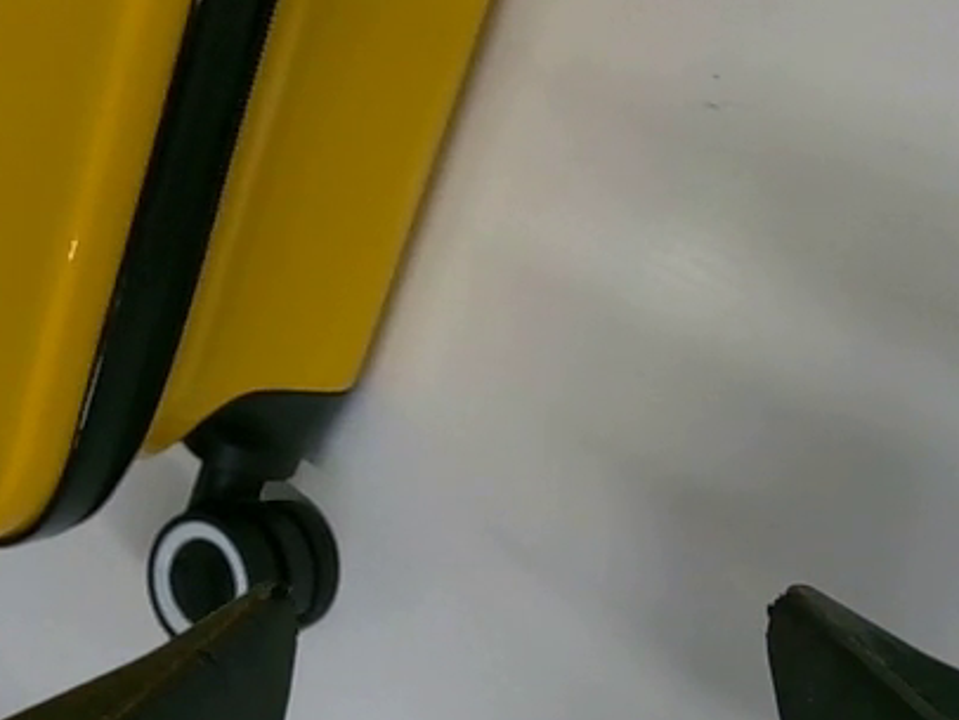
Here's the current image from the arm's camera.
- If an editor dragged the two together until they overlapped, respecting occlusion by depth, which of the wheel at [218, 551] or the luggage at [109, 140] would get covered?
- The wheel.
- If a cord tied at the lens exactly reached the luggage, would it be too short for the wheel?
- Yes.
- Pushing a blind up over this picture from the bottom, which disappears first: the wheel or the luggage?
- The wheel.
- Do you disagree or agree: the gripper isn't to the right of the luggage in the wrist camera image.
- Disagree.
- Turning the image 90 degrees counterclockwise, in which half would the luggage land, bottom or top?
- Bottom.
